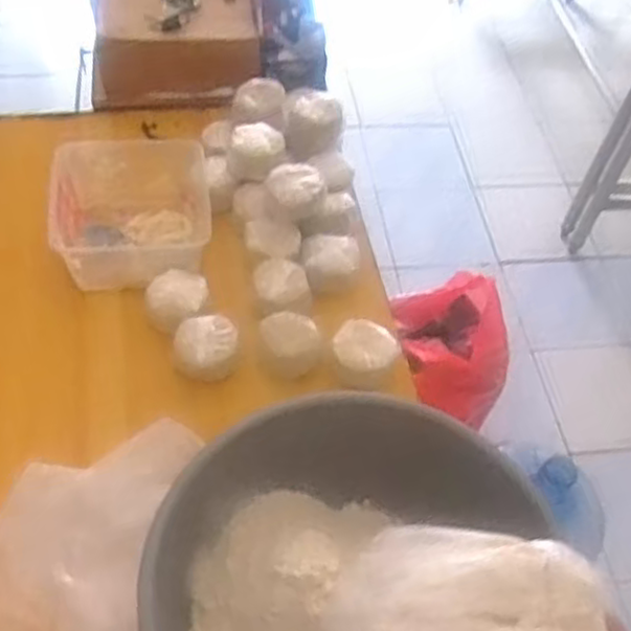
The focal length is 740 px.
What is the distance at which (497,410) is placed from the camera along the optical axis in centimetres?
171.0

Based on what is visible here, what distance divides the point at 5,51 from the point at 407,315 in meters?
1.836

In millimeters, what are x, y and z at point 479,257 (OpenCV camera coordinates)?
(492, -172, 2245)

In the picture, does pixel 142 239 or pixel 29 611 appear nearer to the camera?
pixel 29 611

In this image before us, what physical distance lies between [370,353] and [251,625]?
36.1 centimetres

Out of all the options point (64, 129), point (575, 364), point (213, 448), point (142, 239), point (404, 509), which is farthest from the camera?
point (575, 364)

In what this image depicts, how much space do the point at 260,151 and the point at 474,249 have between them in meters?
1.307

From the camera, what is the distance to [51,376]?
90.0 cm

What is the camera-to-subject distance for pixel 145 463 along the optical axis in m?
0.839

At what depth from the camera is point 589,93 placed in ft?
7.763

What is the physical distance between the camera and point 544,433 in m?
1.728

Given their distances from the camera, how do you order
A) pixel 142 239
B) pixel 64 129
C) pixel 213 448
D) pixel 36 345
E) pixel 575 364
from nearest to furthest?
1. pixel 213 448
2. pixel 36 345
3. pixel 142 239
4. pixel 64 129
5. pixel 575 364

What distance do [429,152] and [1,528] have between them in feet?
6.395

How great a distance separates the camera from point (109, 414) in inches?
35.06

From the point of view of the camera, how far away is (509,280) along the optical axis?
80.51 inches

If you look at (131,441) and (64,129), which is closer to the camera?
(131,441)

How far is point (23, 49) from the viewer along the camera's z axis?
2.605 meters

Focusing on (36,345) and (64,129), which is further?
(64,129)

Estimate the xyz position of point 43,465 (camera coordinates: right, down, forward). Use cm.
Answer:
(-30.8, 16.9, 83.1)

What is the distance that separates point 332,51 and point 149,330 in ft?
6.327

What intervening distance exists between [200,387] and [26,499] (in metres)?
0.236

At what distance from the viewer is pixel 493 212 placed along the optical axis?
2203 mm

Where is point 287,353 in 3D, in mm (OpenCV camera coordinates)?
(-35, 47, 925)
